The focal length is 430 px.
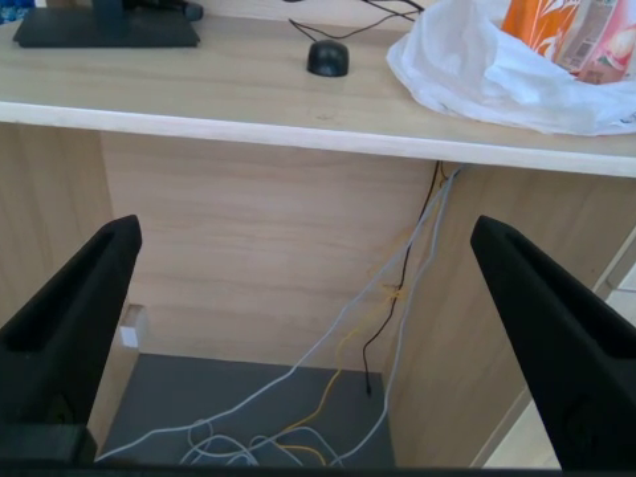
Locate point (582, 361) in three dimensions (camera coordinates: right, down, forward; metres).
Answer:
(0.051, 0.024, 0.090)

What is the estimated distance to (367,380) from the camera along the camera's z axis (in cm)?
121.9

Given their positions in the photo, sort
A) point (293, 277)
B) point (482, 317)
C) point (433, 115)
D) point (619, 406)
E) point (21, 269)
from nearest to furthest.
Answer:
1. point (619, 406)
2. point (433, 115)
3. point (21, 269)
4. point (482, 317)
5. point (293, 277)

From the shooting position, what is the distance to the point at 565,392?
0.313 ft

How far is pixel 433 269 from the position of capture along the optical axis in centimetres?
94.1

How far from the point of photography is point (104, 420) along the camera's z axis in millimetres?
1005

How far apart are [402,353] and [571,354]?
3.413 feet

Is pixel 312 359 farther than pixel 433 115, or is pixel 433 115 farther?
pixel 312 359

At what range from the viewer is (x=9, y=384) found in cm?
6.8

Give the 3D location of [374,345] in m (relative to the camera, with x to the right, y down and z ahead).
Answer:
(0.148, 0.288, 1.187)

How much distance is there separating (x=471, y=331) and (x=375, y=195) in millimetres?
327

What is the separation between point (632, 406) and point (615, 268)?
48.5 cm

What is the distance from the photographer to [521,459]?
690mm

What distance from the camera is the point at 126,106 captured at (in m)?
0.37

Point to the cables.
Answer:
(382, 327)

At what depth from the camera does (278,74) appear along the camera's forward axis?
1.612 feet

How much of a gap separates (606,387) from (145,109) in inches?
14.74

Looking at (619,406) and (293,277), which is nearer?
(619,406)
